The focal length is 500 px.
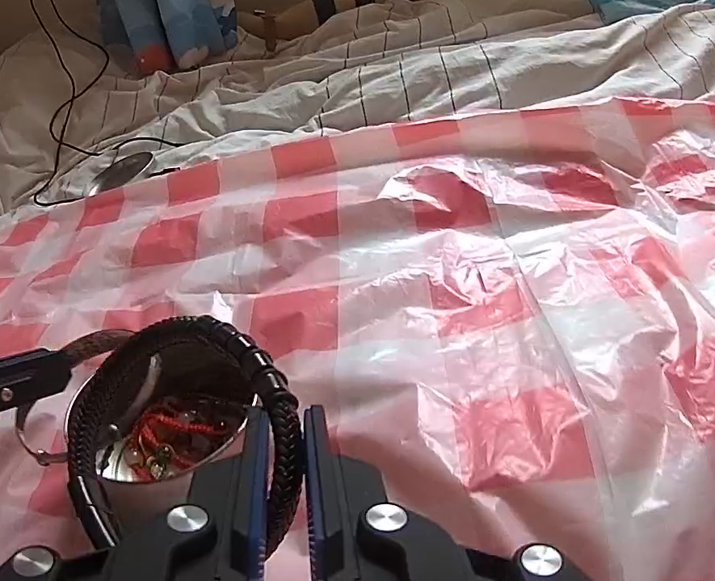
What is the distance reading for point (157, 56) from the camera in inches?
28.49

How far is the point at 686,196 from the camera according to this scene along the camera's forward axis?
0.343 meters

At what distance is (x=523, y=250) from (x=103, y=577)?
0.313 meters

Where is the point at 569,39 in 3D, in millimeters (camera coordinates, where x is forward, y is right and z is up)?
(534, 280, 315)

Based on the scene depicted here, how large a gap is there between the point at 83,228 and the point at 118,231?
7.5 centimetres

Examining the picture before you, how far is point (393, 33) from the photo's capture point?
68.2 cm

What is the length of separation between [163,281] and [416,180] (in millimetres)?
211

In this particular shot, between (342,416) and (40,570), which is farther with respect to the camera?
(342,416)

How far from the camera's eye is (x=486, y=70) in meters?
0.546

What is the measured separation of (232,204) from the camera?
40.2 centimetres

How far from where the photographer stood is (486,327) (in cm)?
27.4

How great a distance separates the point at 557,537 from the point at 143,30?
863mm

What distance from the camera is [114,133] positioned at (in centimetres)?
67.0

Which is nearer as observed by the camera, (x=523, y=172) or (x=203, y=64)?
(x=523, y=172)

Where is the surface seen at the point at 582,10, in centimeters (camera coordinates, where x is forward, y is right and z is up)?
(70.1, 40.6, 47.8)

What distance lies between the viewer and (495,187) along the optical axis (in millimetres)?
377

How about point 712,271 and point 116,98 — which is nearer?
point 712,271

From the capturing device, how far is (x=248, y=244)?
1.201 ft

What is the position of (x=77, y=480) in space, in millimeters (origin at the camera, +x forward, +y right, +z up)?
(132, -88, -61)

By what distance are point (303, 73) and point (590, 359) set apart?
599 millimetres

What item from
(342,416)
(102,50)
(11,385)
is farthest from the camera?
(102,50)

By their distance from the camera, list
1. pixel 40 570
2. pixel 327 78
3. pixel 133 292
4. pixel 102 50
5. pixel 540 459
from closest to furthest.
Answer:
pixel 40 570
pixel 540 459
pixel 133 292
pixel 327 78
pixel 102 50

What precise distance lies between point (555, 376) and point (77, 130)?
0.745 m
